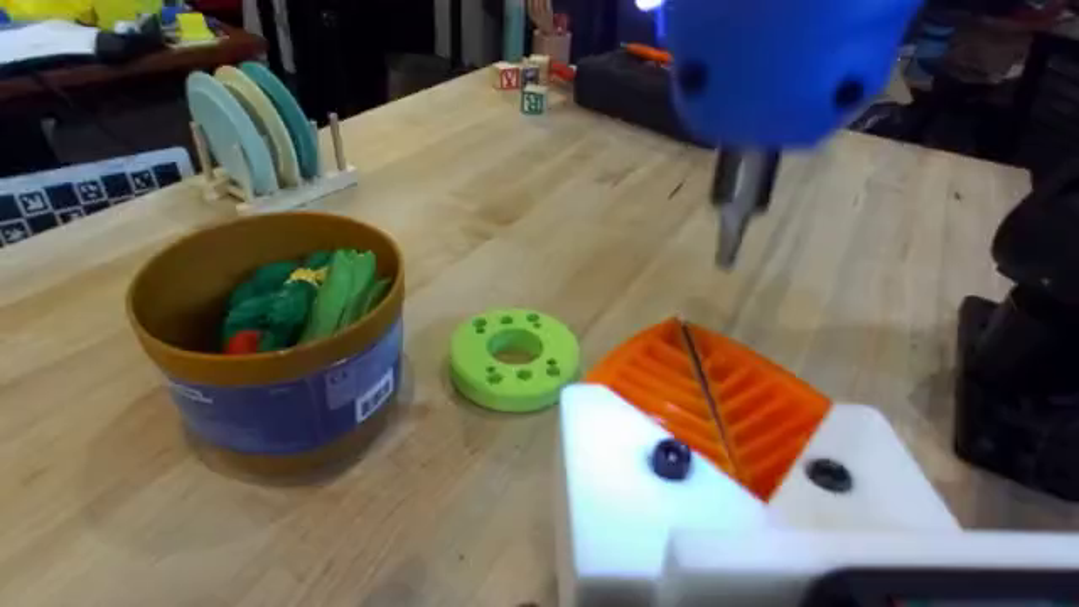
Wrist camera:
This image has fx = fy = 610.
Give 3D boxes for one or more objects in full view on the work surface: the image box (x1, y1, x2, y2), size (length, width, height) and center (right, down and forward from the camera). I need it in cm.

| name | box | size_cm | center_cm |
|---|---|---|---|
| green plastic ring | [450, 309, 580, 413] | [8.3, 8.2, 2.1] | [-1.7, 4.1, 41.3] |

